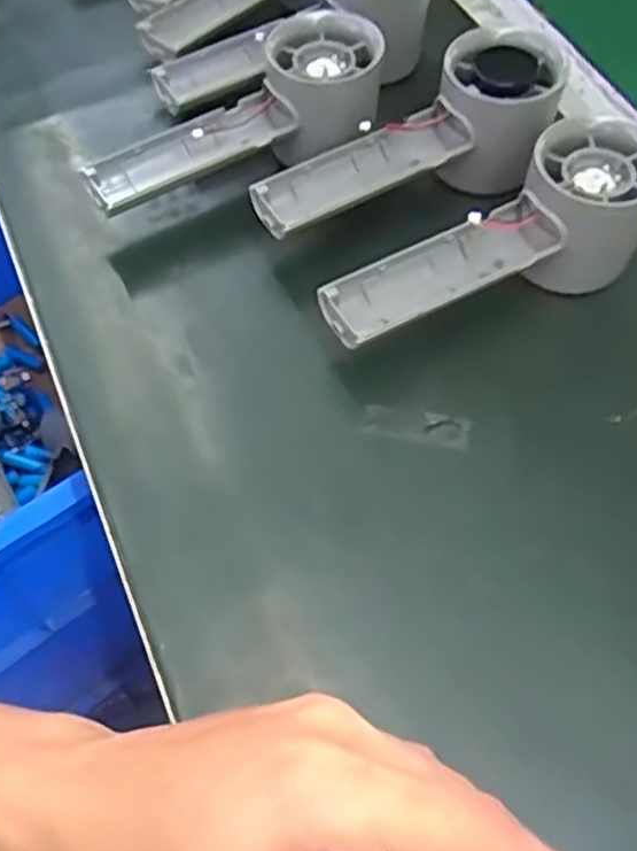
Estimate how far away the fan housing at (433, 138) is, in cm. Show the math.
Endpoints: (276, 239), (551, 41)
True size ≈ 16.9 cm
Size in pixels = √((551 − 276)² + (239 − 41)²) = 339 px
Focal length ≈ 790 px
Depth = focal length × true size / size in pixels = 790 × 16.9 / 339 = 39.4 cm
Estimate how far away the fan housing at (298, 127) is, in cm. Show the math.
Endpoints: (109, 215), (376, 26)
True size ≈ 17.0 cm
Size in pixels = √((376 − 109)² + (215 − 26)²) = 327 px
Depth = focal length × true size / size in pixels = 790 × 17.0 / 327 = 41.1 cm
